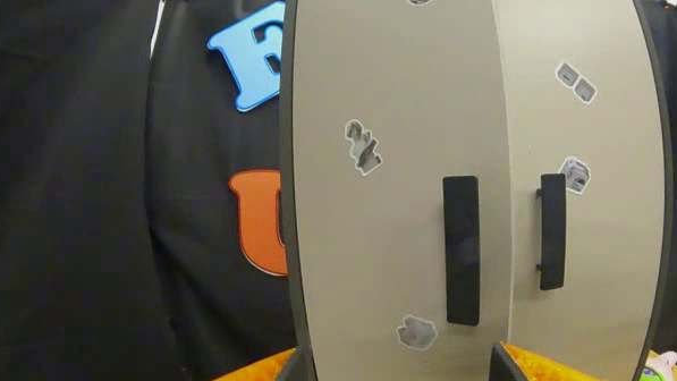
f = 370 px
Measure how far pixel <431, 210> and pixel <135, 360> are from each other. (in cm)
About 88.3 cm.
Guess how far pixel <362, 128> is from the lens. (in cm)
About 35.2 cm.
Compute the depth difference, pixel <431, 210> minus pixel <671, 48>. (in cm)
About -33.2 cm.
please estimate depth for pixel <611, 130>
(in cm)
About 29.5 cm.
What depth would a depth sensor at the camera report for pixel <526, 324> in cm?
About 30.5 cm.
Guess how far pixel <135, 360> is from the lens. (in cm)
About 73.0 cm.
